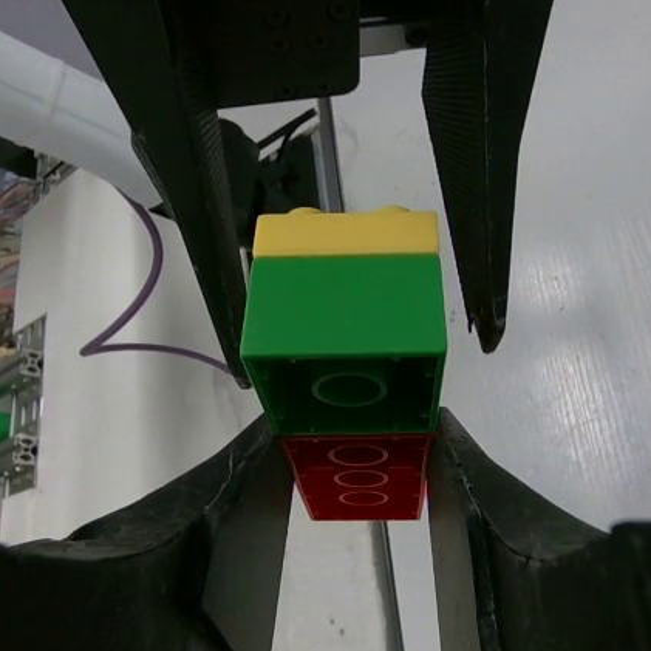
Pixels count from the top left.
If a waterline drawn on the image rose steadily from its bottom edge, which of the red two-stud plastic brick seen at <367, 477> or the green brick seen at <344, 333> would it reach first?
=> the red two-stud plastic brick
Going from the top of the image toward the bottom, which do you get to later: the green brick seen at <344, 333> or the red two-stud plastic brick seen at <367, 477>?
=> the red two-stud plastic brick
